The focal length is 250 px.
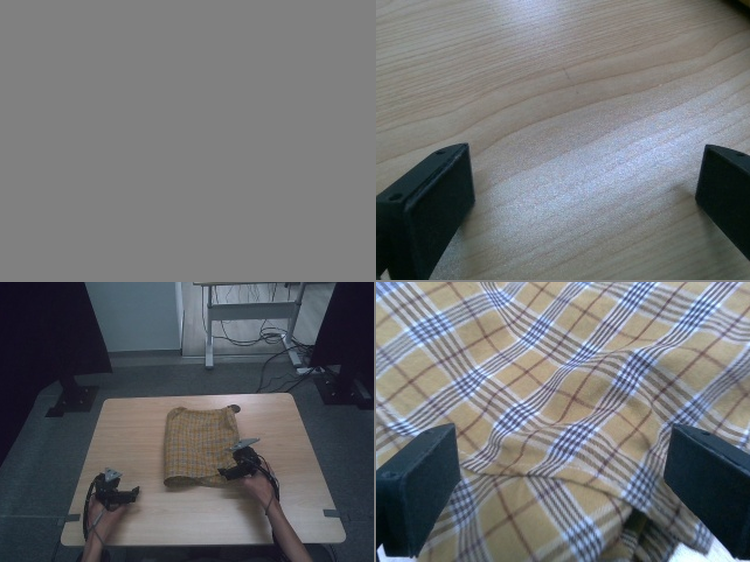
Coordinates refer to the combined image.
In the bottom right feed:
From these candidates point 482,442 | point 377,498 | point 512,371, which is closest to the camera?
point 377,498

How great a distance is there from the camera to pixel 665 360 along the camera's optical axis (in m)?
0.127

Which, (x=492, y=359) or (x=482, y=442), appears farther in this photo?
(x=492, y=359)

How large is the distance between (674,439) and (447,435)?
0.076 metres

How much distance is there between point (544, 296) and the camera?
0.169 metres

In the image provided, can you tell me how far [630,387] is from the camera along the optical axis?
4.83 inches

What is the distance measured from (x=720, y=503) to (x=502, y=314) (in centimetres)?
15.2

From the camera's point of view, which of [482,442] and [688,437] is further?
[482,442]

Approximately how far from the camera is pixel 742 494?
6.8 centimetres

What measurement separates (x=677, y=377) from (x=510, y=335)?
0.101 meters

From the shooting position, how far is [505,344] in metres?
0.158

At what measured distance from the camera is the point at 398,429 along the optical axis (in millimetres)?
114

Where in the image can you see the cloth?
(555, 370)

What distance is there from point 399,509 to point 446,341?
11.2cm

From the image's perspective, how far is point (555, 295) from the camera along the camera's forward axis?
6.64 inches

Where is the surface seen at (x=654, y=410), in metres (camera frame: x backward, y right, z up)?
(-0.118, 0.041, 0.005)

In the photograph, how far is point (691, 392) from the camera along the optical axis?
111 mm

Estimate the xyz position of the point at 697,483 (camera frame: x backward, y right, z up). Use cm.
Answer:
(-8.1, 4.1, -1.9)
